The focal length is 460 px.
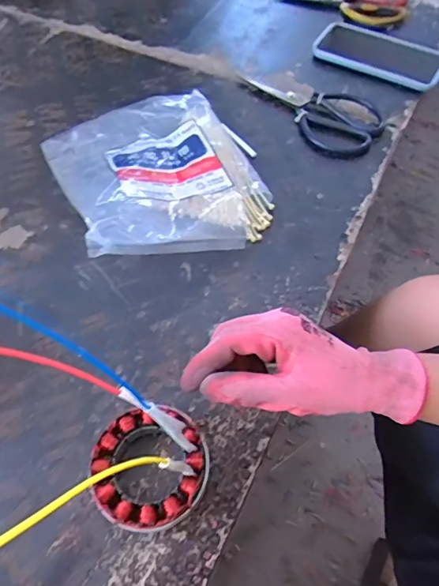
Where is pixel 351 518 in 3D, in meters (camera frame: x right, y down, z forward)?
(0.242, 0.413, 0.840)

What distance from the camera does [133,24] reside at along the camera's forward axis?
2.182ft

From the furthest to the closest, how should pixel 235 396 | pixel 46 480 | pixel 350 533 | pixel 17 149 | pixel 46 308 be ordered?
1. pixel 350 533
2. pixel 17 149
3. pixel 46 308
4. pixel 46 480
5. pixel 235 396

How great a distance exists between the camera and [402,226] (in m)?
1.131

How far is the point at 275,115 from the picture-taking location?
56.7 centimetres

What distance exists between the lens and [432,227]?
1.128 m

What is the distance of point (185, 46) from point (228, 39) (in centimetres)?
6.3

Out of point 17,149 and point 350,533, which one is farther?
point 350,533

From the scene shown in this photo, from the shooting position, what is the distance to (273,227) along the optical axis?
478 mm

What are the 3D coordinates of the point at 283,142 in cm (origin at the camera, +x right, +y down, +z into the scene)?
(7.6, -17.9, 54.5)

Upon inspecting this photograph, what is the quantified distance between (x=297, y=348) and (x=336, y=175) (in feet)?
0.923

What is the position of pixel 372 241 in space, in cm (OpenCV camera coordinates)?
(37.3, -12.6, 112.0)

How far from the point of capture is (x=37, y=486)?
0.362 metres

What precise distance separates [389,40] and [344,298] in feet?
1.848

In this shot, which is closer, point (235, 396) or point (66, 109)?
point (235, 396)

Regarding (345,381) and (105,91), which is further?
(105,91)

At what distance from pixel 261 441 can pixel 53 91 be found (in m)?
0.516

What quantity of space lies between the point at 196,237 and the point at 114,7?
1.653 ft

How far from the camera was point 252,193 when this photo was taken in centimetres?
49.2

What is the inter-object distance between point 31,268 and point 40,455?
18.6 cm

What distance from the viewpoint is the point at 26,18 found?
2.232 feet

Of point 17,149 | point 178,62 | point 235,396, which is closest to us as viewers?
point 235,396

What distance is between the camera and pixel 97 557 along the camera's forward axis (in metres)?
0.335
